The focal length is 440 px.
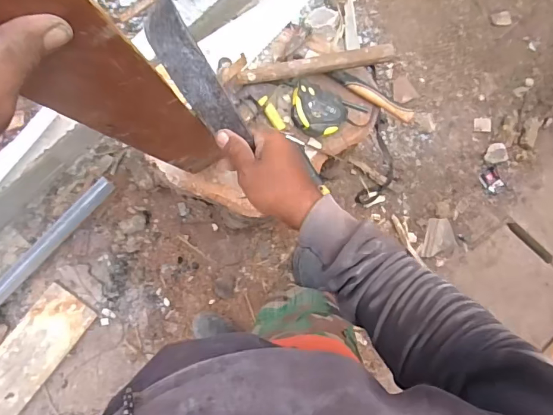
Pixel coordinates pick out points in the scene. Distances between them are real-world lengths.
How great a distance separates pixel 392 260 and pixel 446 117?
4.020 ft

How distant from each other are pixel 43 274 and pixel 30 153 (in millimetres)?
400

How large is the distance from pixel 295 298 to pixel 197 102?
1.505 feet

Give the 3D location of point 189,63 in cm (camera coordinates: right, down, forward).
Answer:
(-9.7, -16.1, 48.8)

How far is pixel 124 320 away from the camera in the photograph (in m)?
1.290

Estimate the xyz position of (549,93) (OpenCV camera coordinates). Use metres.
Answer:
(0.966, -0.405, 1.543)

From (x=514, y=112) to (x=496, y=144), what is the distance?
129 mm

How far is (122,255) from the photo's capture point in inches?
51.84

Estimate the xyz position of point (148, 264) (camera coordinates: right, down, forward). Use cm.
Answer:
(-38.9, 17.3, 133.1)

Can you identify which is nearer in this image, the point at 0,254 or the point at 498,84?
the point at 0,254

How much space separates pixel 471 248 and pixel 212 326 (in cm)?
93.0

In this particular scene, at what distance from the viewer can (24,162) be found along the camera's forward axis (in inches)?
42.27

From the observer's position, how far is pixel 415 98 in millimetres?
1472

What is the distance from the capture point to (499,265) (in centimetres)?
150.3

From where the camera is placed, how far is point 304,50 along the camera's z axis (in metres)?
0.840

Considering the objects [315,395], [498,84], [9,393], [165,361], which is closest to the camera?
[315,395]

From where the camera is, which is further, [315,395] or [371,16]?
[371,16]

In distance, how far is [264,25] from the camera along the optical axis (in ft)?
2.822

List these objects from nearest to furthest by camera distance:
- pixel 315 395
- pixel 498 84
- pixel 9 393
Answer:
1. pixel 315 395
2. pixel 9 393
3. pixel 498 84

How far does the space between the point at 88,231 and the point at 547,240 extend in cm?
153.9

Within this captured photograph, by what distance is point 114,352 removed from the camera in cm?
131.7

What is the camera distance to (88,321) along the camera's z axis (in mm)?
1256
